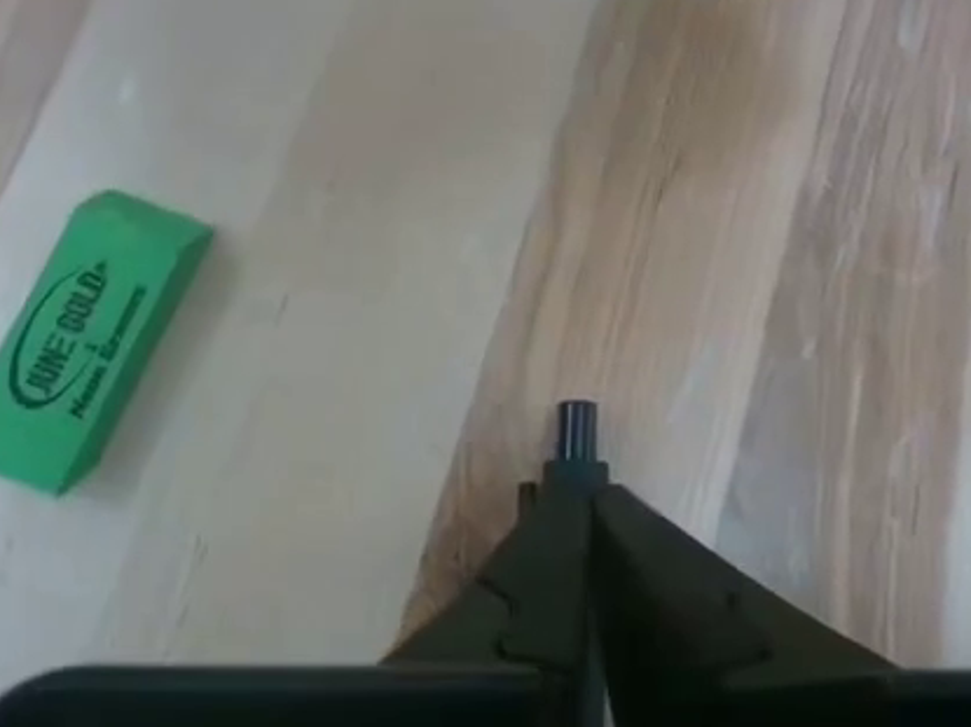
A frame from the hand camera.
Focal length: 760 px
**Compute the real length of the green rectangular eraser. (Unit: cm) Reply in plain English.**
I'd say 4.8 centimetres.

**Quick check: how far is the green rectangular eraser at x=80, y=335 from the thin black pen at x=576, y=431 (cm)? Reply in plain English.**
Looks like 7.9 centimetres.

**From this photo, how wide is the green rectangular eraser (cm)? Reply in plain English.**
Probably around 2.1 centimetres.

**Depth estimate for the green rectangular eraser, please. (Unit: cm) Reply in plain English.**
Around 11.8 centimetres.

